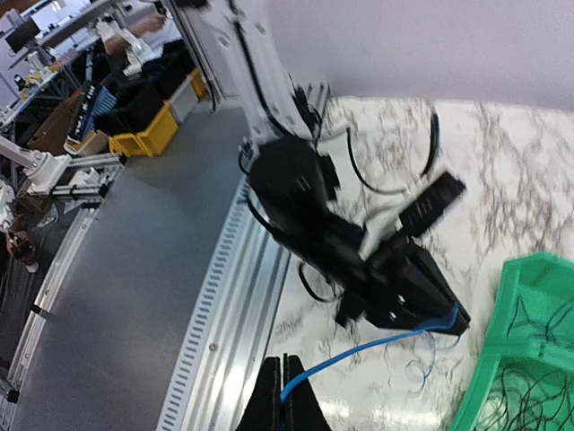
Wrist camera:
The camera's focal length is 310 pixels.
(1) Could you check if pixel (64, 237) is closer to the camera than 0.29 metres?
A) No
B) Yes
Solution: A
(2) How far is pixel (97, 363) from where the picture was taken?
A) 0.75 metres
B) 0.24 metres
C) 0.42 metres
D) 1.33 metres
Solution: C
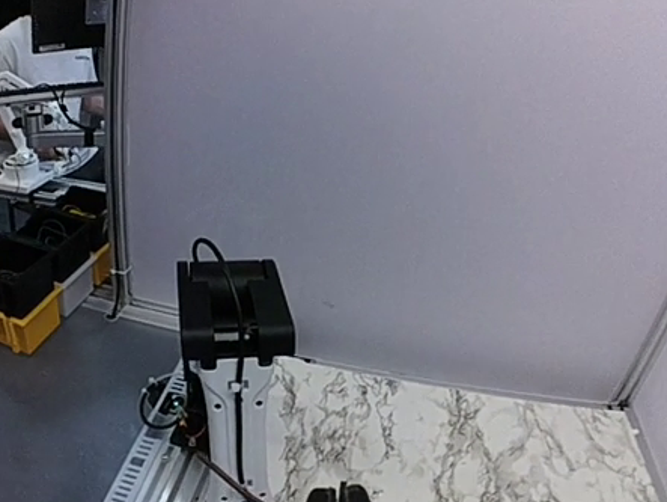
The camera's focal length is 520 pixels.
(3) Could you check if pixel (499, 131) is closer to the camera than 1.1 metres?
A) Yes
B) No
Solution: A
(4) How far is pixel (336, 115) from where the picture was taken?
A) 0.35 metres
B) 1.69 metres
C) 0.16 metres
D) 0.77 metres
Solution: D
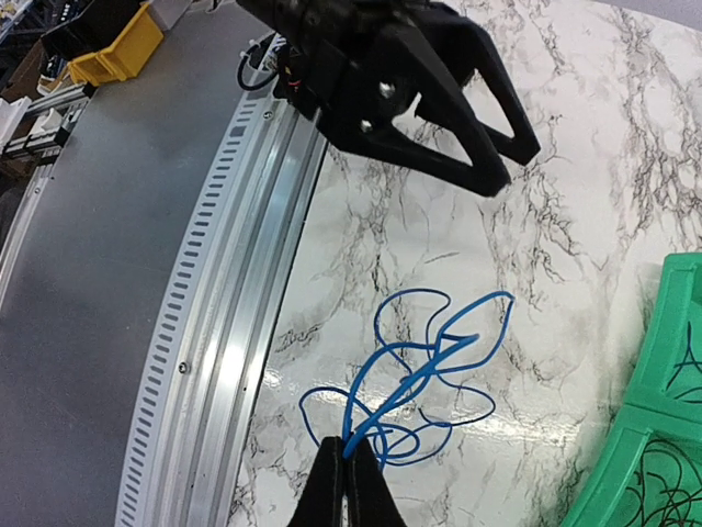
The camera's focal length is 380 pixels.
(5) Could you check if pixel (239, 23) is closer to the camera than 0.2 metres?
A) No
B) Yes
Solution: A
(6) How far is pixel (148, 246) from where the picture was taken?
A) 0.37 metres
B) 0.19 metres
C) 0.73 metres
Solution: A
